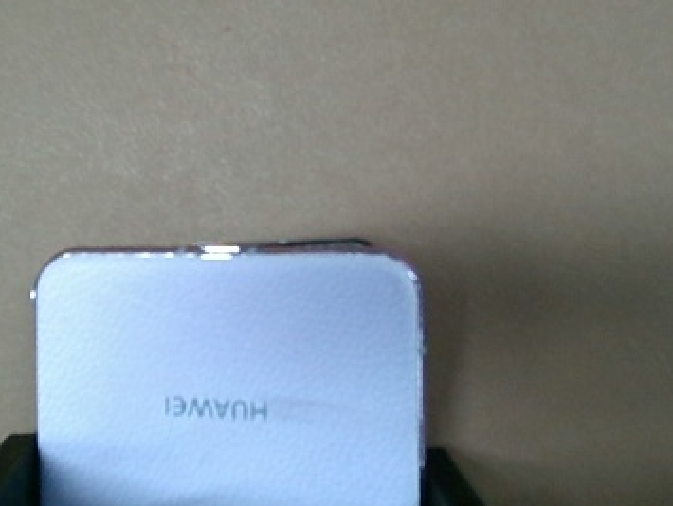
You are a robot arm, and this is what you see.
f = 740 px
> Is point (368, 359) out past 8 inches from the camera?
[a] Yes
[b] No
[b] No
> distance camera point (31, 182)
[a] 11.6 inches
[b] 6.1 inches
[b] 6.1 inches
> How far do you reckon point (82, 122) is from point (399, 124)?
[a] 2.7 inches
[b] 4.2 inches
[a] 2.7 inches
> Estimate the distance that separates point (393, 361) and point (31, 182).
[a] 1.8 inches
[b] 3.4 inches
[b] 3.4 inches
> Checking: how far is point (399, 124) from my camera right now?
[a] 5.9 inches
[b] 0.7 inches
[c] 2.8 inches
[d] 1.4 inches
[a] 5.9 inches
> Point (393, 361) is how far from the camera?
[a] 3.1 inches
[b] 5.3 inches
[b] 5.3 inches
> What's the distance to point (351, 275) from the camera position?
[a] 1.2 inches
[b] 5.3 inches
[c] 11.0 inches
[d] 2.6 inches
[b] 5.3 inches
